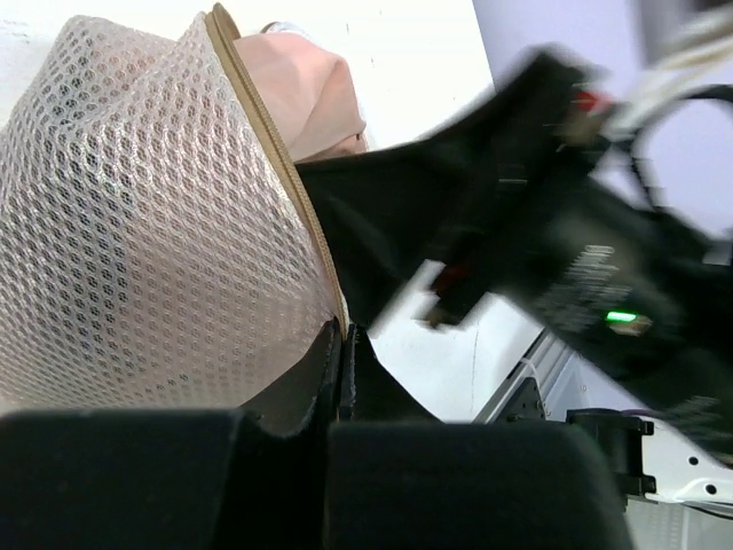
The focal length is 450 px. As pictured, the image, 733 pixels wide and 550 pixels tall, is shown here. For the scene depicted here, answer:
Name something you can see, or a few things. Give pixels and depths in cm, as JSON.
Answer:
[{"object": "laundry bag", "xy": [126, 228], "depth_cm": 12.7}]

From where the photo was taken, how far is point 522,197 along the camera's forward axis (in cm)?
12.9

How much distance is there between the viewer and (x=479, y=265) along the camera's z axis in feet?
0.474

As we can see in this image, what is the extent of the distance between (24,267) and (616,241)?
0.598 ft

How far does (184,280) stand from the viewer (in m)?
0.134

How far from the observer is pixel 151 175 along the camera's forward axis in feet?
0.404

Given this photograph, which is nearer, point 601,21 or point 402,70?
point 402,70

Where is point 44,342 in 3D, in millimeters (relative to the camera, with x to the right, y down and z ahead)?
(-101, 20, 140)

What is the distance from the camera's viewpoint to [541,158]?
0.398 feet

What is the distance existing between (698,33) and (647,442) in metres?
0.380

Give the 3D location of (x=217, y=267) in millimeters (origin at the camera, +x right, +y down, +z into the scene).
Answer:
(-44, -3, 133)

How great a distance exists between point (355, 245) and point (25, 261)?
0.332 feet

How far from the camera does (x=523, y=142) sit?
11.9 centimetres

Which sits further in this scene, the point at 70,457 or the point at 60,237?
the point at 60,237

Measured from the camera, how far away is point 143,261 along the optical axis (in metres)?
0.131

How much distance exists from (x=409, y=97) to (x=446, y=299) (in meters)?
0.350

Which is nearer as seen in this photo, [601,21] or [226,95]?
[226,95]

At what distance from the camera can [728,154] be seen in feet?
1.725
